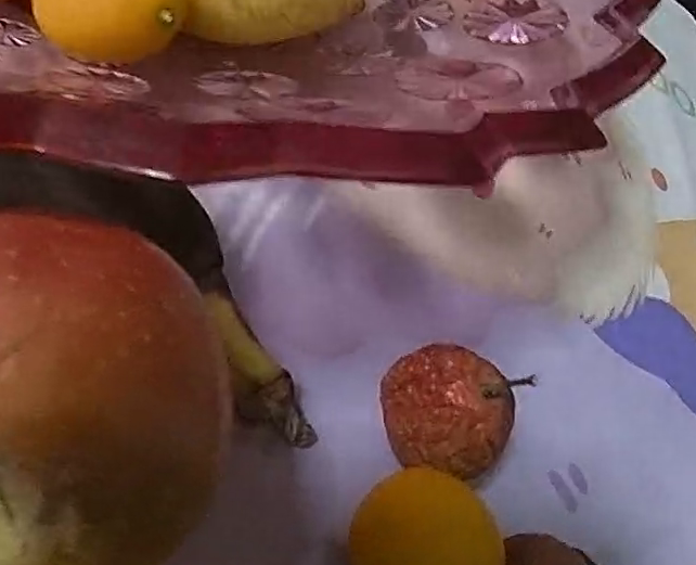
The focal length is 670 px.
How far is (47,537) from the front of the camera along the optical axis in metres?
0.077

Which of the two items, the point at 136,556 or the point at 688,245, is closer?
the point at 136,556

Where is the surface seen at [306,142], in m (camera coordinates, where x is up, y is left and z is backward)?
(0.020, 0.005, -0.094)

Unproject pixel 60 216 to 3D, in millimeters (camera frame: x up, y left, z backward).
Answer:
(12, 42, -94)

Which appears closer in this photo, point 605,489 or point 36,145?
point 36,145

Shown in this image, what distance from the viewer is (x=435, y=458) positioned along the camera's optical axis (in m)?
0.144

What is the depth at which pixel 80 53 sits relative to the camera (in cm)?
13.8

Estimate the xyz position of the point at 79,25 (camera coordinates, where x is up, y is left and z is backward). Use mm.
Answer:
(60, 55, -132)

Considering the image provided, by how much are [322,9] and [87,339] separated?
0.105m

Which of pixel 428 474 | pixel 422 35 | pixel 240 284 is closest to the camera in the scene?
pixel 428 474

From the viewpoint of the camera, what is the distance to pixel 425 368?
5.82 inches

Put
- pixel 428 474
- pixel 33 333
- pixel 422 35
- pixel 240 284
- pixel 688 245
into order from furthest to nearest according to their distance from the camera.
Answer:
pixel 688 245, pixel 422 35, pixel 240 284, pixel 428 474, pixel 33 333

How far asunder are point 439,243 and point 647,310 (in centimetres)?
9.2

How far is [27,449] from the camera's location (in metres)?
0.074

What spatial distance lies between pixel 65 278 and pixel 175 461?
2.9cm

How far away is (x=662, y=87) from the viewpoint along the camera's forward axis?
0.301 metres

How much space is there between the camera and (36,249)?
84 mm

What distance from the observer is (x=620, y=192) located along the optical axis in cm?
24.4

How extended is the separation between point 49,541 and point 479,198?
0.534ft

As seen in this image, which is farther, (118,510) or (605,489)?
(605,489)

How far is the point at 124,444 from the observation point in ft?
0.263

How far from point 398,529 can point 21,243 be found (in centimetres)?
8.9

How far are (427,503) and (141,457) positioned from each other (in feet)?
0.224
